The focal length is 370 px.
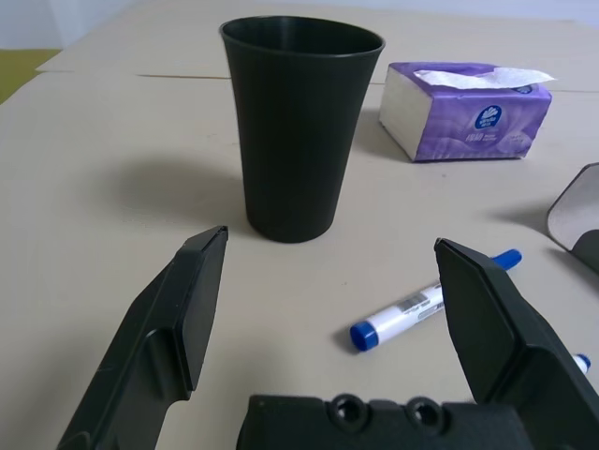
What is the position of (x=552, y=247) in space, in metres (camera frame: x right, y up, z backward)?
(0.176, -0.015, -0.252)

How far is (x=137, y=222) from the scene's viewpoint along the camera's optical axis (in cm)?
25.7

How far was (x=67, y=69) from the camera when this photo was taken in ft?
1.638

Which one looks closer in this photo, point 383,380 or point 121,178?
point 383,380

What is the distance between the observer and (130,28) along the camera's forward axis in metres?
0.669

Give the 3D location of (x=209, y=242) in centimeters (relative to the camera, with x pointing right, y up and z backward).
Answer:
(-2.7, -0.5, -10.9)

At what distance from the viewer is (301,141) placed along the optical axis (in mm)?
183

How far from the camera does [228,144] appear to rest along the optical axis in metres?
0.350

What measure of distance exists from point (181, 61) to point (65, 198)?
1.146 feet

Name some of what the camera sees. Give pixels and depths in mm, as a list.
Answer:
- cup (301, 127): 177 mm
- pen (426, 302): 187 mm

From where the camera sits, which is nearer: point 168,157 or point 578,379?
point 578,379

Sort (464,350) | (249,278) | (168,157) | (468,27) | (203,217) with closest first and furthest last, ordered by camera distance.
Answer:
(464,350), (249,278), (203,217), (168,157), (468,27)

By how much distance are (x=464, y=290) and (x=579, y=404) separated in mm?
40

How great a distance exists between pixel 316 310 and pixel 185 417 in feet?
0.271

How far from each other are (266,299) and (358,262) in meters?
0.065

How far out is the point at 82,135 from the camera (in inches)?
13.97

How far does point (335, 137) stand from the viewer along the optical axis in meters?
0.184

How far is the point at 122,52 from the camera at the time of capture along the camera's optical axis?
22.32 inches
